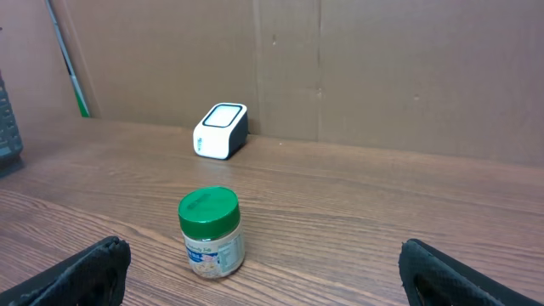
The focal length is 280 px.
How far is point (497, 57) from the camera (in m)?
0.46
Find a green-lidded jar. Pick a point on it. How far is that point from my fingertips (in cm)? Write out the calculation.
Where the fingertips would meet: pixel (269, 253), depth: about 9.5 cm
Green-lidded jar: pixel (208, 211), depth: about 28.9 cm
Forward = object depth - fingertip depth = 28.9 - 9.5 = 19.4 cm
Right of the fingertips: about -6.4 cm
Down from the fingertips: about 2.7 cm
Distance = sqrt(forward^2 + right^2 + down^2) = sqrt(19.4^2 + (-6.4)^2 + 2.7^2) = 20.6 cm
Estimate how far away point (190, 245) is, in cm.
29.2
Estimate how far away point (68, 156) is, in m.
0.64
